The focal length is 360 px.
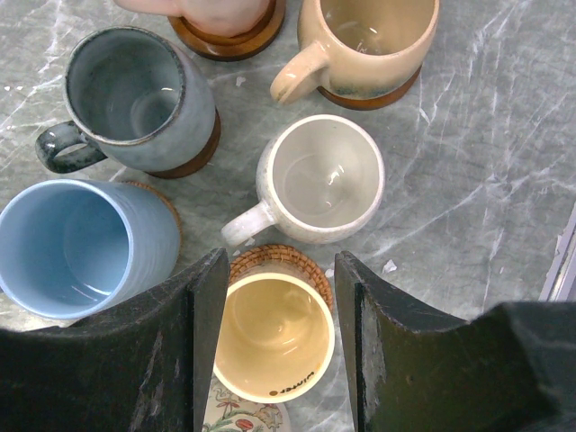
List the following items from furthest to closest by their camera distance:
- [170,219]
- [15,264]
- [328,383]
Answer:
1. [328,383]
2. [170,219]
3. [15,264]

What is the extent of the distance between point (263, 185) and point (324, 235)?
5.3cm

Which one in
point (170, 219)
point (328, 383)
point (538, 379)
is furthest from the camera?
point (328, 383)

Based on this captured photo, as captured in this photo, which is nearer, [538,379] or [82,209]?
[538,379]

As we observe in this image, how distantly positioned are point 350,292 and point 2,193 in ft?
1.152

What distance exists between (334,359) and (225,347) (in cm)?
12.2

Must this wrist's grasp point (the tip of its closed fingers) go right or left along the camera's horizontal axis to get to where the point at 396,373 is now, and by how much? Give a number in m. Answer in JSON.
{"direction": "right", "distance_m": 0.020}

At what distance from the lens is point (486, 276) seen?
33.1 cm

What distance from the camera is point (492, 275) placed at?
0.331 meters

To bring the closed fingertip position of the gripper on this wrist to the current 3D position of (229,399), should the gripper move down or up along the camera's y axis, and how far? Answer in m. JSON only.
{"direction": "down", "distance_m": 0.120}

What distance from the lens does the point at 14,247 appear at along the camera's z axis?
23.5 centimetres

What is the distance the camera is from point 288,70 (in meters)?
0.244

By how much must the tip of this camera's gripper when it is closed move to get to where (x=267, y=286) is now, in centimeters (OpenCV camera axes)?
(-2.0, 4.7, 16.0)

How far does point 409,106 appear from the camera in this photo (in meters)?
0.331

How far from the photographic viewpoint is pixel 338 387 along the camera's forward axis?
0.321m

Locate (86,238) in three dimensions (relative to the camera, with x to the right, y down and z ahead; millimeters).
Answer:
(-180, 21, 304)

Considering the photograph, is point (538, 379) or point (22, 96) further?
point (22, 96)

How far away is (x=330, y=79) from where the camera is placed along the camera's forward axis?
263mm

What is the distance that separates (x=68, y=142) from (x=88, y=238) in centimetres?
10.1

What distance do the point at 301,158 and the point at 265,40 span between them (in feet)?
0.371

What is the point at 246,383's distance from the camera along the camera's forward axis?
8.93 inches

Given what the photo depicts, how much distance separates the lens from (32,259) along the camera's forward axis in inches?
9.84

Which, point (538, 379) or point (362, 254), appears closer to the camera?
point (538, 379)

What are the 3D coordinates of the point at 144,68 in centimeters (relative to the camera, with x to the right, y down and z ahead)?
(-12.1, -11.6, 28.2)

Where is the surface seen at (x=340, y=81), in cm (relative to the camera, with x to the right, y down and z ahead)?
(3.4, -9.7, 26.0)

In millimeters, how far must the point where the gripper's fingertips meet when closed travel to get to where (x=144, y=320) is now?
81

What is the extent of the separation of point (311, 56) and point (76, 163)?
19.7 centimetres
